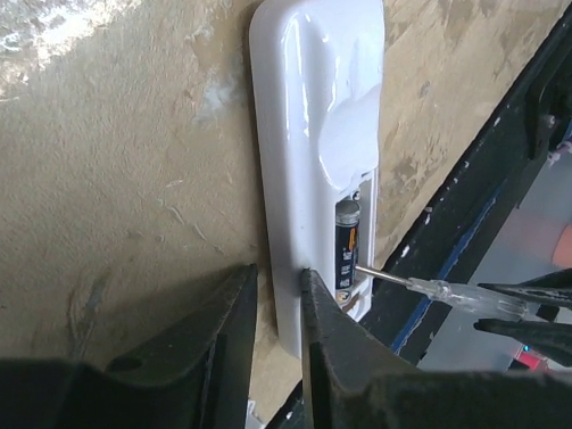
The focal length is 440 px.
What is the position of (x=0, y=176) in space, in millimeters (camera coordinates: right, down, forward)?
(-55, -7, 87)

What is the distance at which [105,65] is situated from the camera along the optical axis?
0.094 metres

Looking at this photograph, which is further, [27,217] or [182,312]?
[182,312]

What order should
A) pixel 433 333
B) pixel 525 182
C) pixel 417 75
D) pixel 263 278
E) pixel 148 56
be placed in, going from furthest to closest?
pixel 525 182 → pixel 433 333 → pixel 417 75 → pixel 263 278 → pixel 148 56

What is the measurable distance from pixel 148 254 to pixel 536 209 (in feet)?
1.387

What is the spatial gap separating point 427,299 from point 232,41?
0.217m

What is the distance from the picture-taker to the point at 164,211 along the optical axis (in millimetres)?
118

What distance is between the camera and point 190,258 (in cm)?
13.0

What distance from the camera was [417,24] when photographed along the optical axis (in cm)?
17.6

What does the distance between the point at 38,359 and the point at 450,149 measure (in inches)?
8.57

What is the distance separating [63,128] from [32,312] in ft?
0.139

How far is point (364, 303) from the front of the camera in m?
0.184

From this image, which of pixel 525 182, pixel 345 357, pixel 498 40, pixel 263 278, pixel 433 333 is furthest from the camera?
pixel 525 182

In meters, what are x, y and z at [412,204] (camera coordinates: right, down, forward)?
(0.067, -0.005, 0.232)

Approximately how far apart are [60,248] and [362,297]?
4.56 inches

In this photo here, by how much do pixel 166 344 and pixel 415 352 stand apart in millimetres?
245

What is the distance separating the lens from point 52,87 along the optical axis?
0.088 meters

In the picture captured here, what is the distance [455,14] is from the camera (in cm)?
19.7

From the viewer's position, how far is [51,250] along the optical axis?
0.326 ft

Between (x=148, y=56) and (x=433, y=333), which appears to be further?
(x=433, y=333)

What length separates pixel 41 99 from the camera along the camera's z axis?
0.087 meters

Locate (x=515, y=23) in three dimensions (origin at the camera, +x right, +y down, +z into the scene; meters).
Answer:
(0.137, -0.114, 0.254)

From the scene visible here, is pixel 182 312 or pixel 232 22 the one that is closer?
pixel 232 22
